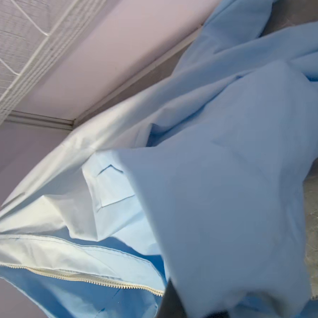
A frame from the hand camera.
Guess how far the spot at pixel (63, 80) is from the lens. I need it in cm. 69.5cm
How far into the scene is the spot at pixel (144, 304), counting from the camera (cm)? 32.0cm
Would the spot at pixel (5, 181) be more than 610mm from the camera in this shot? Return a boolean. true
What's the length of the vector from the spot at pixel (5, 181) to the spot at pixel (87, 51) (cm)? 49.1cm
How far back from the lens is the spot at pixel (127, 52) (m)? 0.582m
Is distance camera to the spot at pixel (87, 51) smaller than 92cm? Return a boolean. true
